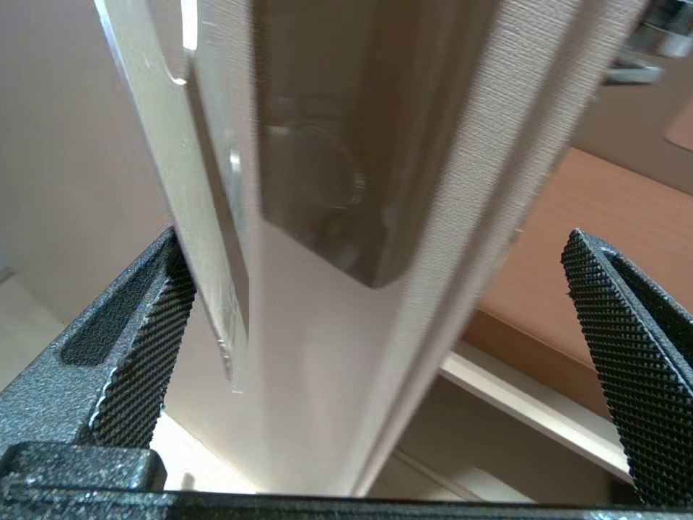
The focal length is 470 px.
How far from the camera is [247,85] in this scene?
0.608 ft

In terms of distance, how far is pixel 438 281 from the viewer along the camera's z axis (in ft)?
0.669

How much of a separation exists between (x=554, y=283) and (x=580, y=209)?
174mm

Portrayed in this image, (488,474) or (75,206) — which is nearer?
(75,206)

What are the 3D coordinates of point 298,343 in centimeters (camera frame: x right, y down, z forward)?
(-3.5, 6.0, 33.7)

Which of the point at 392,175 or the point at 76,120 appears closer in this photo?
the point at 392,175

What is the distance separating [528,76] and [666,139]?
2.736 feet

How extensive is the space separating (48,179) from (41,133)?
8.1cm

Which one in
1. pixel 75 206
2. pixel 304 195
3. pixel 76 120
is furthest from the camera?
pixel 75 206

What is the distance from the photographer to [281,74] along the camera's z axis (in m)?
0.166

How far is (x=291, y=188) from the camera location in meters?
0.202

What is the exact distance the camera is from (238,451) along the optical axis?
77.1cm

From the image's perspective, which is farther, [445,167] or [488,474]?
[488,474]

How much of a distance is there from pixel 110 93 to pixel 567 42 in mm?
260

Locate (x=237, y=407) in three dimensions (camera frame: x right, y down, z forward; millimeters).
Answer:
(-136, 184, 580)

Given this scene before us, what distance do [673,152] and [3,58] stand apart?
3.060 ft

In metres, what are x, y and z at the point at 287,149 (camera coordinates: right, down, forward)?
(-0.024, -0.044, 0.189)

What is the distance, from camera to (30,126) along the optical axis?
1.307 feet

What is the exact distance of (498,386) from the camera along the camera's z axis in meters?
0.654

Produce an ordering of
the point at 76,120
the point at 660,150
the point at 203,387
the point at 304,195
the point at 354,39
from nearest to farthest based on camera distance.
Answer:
the point at 354,39 < the point at 304,195 < the point at 76,120 < the point at 203,387 < the point at 660,150

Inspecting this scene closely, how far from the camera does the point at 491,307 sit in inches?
24.55

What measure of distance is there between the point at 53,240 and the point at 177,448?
0.539 meters

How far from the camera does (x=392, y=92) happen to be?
0.144 metres
